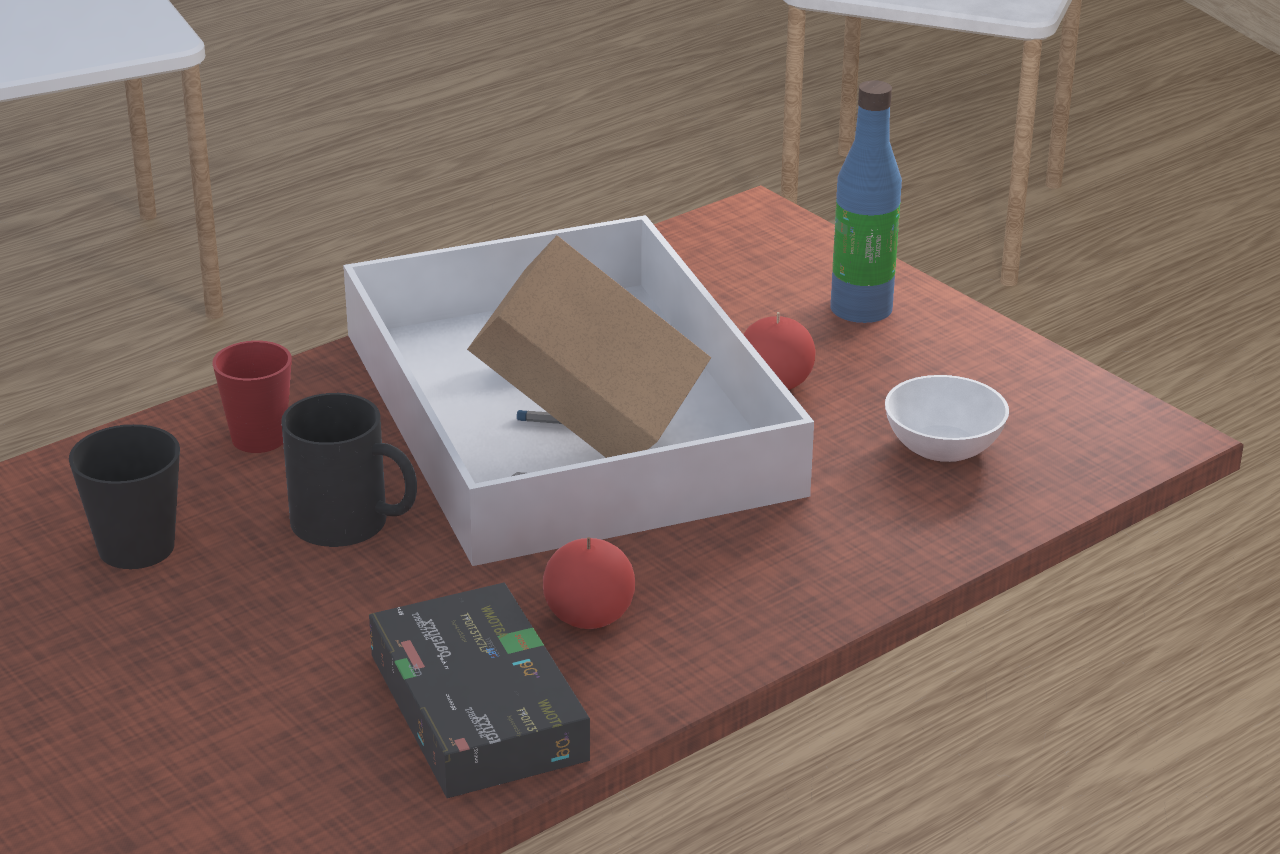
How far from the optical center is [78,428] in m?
3.552

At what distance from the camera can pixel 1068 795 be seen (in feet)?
9.420

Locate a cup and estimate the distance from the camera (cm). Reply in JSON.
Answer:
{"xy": [254, 392], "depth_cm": 205.6}

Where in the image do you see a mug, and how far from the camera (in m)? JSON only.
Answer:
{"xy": [339, 470], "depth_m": 1.940}

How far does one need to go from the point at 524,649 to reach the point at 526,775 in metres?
0.106

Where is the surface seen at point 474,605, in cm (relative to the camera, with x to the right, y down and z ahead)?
(-12.7, 13.7, 184.2)

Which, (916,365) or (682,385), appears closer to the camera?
(682,385)

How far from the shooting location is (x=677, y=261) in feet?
7.361

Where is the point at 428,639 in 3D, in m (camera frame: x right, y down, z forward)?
(-0.159, 0.160, 1.805)

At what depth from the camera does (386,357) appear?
6.976 feet

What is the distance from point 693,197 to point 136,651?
246.6cm

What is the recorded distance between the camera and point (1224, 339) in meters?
3.797

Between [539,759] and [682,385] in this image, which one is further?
[682,385]

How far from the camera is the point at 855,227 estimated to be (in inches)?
88.53

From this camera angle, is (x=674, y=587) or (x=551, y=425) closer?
(x=674, y=587)

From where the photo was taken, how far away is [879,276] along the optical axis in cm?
227.6

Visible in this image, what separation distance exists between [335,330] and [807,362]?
5.775ft

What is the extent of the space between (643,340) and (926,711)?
111.0 cm

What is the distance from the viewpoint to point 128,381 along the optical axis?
366.7cm
